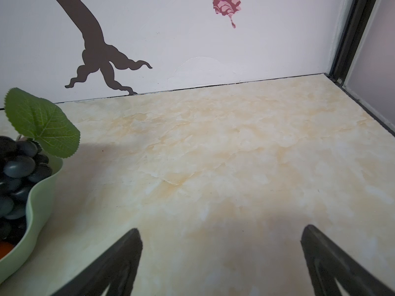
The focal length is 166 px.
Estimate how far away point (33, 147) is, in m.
0.163
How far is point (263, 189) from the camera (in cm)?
20.7
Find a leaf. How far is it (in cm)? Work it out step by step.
Position in the image: (42, 123)
Opposite edges: (30, 138), (53, 103)
Apparent span = √((53 - 30)² + (138 - 103)²) = 42 px
Physical span ≈ 4.3 cm
Depth = focal length · physical span / apparent span = 166 · 4.3 / 42 = 17.0 cm
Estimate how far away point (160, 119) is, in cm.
34.2
